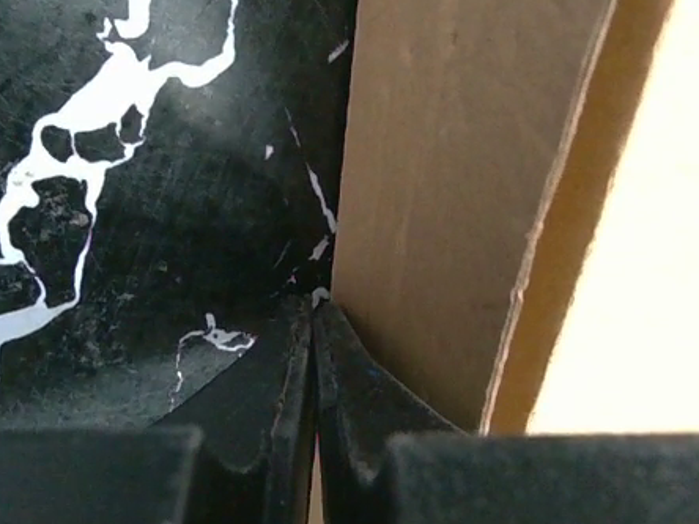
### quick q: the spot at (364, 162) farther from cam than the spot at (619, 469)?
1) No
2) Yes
2

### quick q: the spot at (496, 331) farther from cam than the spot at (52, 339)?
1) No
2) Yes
1

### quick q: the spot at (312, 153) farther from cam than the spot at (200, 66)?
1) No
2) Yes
2

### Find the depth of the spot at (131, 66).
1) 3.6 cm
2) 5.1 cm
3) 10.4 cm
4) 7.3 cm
3

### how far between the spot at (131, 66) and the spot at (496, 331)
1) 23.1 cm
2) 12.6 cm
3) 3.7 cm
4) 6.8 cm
4

